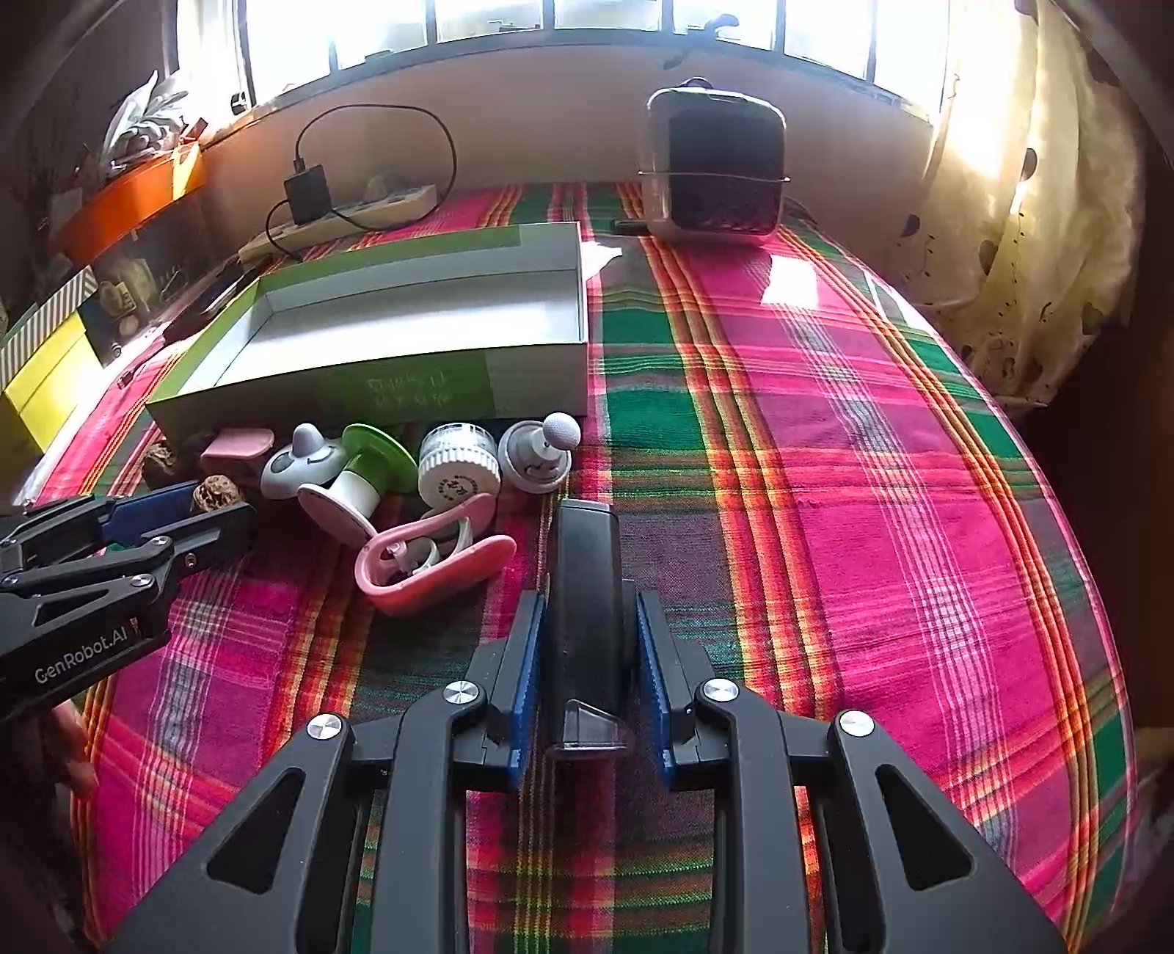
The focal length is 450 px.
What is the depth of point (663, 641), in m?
0.09
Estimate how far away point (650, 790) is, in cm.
9.6
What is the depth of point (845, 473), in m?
0.16
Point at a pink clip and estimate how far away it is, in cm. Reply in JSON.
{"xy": [405, 551], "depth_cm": 12.6}
